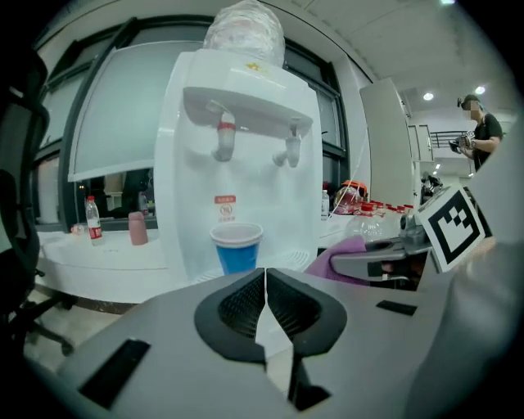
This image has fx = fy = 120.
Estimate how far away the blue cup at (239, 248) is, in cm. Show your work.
True size ~ 5.3 cm
Endpoints: (216, 248), (258, 248)
Size in the image = 258 - 216 = 42 px
Depth = focal length * true size / size in the image = 120 * 5.3 / 42 = 15.1 cm
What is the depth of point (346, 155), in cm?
117.6
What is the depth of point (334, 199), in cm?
114.9
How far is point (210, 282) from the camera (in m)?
0.077
